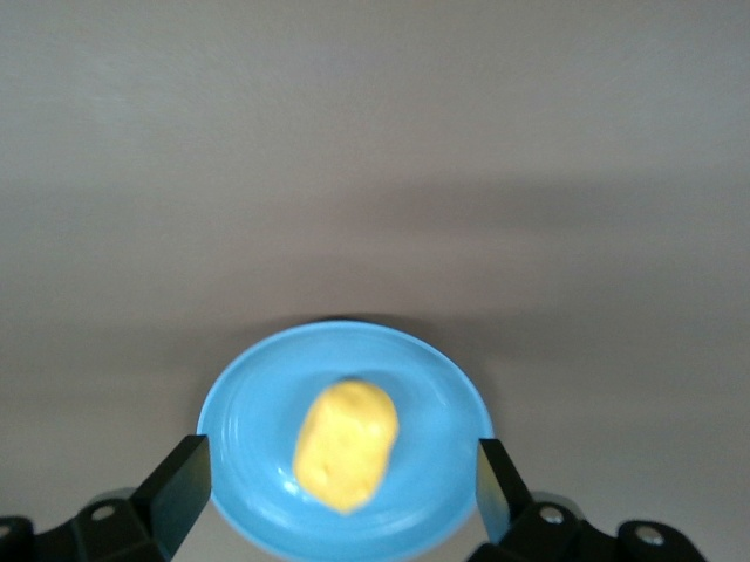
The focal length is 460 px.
### How far is the potato seen at (346,445) from the end effector fingertips? Measure in millimetres. Roughly is fine. Don't use digits.
one hundred six millimetres

